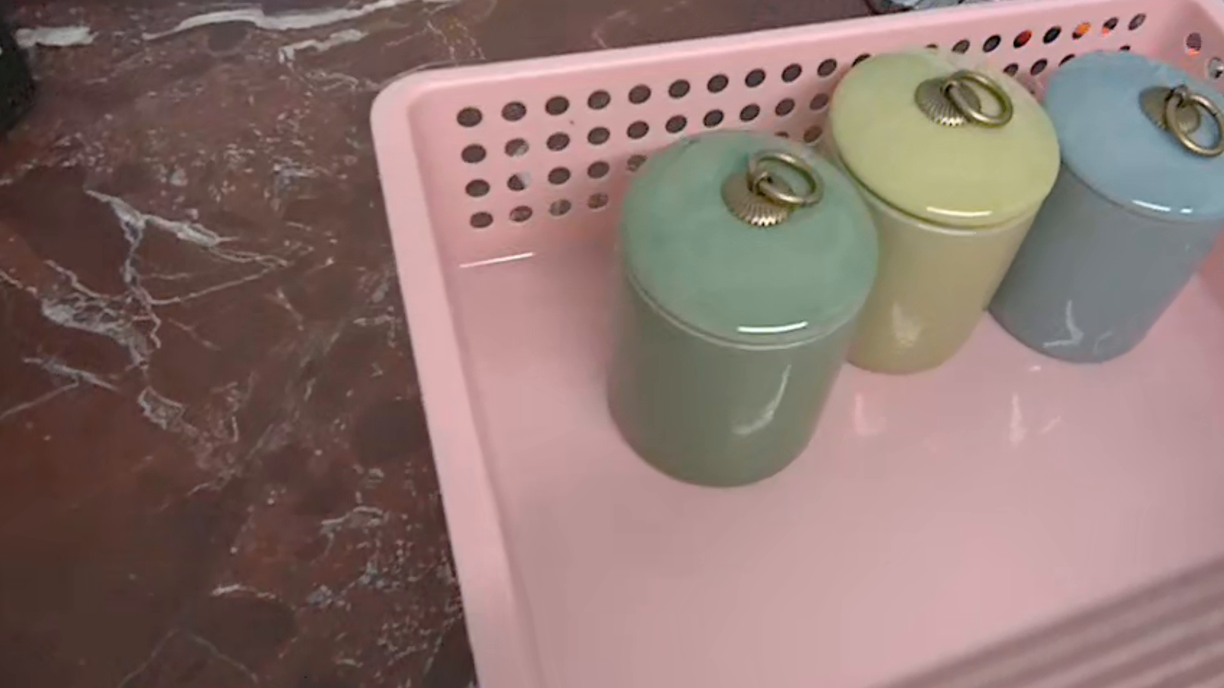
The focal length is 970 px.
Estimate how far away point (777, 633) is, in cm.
31.1
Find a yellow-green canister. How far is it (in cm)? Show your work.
Pixel: (939, 134)
Edges: (936, 53), (961, 344)
Span in pixels = √((961 − 936)² + (344 − 53)²) = 292 px
Physical span ≈ 10.0 cm
Distance = focal length × physical span ÷ span in pixels = 970 × 10.0 ÷ 292 = 33.2 cm
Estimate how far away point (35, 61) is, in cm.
40.2
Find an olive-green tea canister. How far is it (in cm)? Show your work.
Pixel: (746, 237)
Edges: (619, 301), (856, 318)
Span in pixels = √((856 − 619)² + (318 − 301)²) = 238 px
Physical span ≈ 6.9 cm
Distance = focal length × physical span ÷ span in pixels = 970 × 6.9 ÷ 238 = 28.1 cm
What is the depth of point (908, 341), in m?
0.36
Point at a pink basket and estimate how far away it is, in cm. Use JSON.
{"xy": [842, 681], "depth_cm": 30.6}
